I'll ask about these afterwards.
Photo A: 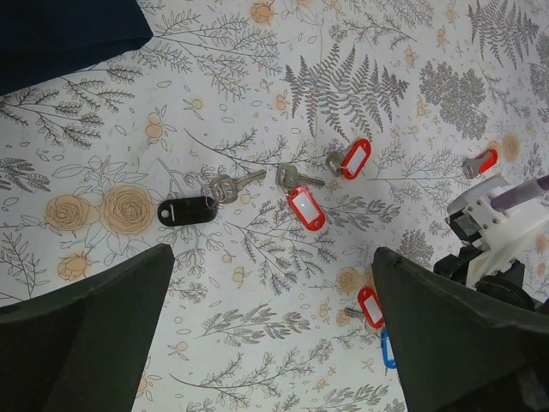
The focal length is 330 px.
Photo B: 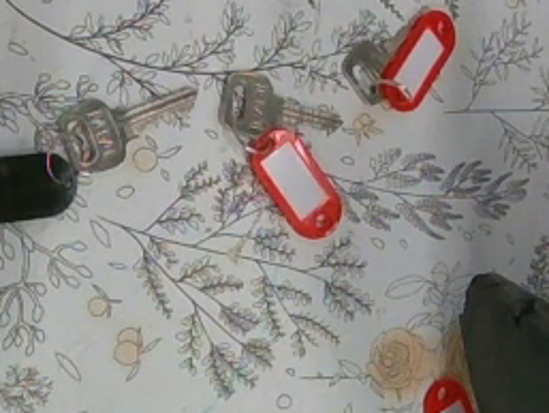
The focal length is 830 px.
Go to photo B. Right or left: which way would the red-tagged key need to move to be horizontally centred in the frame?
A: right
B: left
B: left
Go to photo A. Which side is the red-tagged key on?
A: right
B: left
A: right
